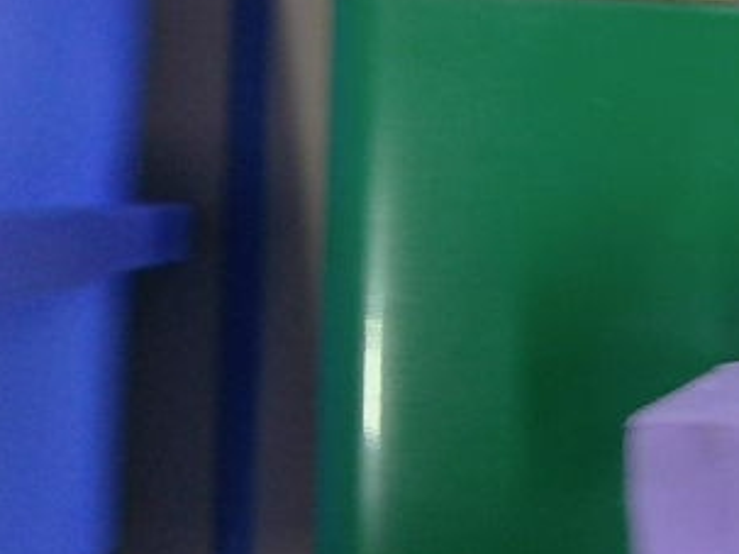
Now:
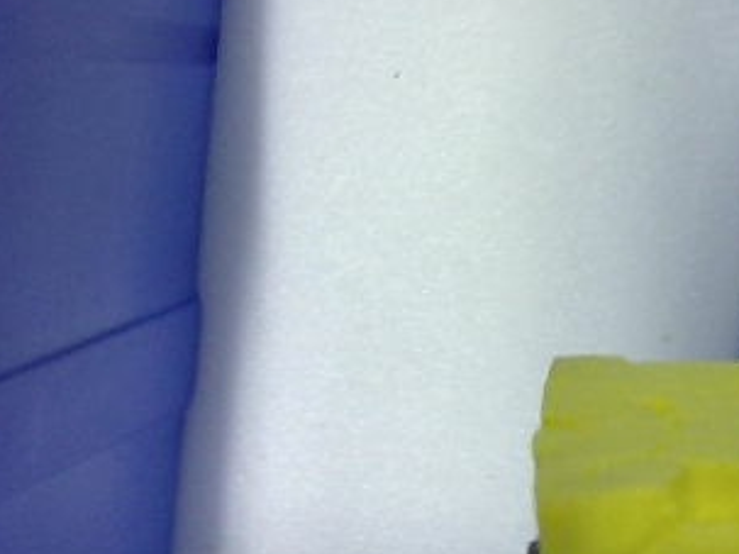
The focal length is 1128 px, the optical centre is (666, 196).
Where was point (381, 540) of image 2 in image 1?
out of view
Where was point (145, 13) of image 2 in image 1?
out of view
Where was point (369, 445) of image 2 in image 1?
out of view
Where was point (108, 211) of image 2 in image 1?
out of view
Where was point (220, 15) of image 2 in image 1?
out of view
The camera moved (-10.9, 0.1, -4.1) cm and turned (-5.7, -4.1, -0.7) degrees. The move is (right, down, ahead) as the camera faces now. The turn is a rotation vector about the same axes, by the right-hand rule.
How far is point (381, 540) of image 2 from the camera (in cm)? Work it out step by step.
In image 1: out of view, so can't triangulate
Estimated depth ≈ 36.0 cm
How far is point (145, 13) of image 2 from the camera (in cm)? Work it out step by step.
In image 1: out of view, so can't triangulate
Estimated depth ≈ 30.8 cm
